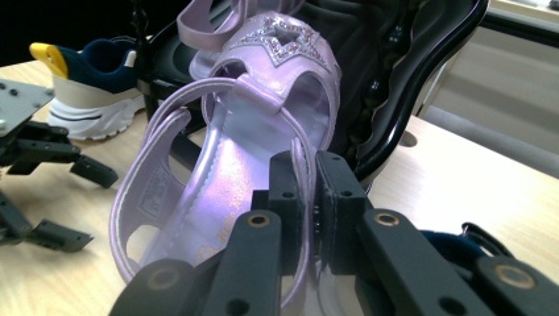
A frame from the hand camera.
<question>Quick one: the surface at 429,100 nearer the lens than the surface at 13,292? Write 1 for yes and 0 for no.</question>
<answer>0</answer>
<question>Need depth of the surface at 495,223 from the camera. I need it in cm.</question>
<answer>33.3</answer>
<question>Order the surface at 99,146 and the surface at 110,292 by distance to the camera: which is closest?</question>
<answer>surface at 110,292</answer>
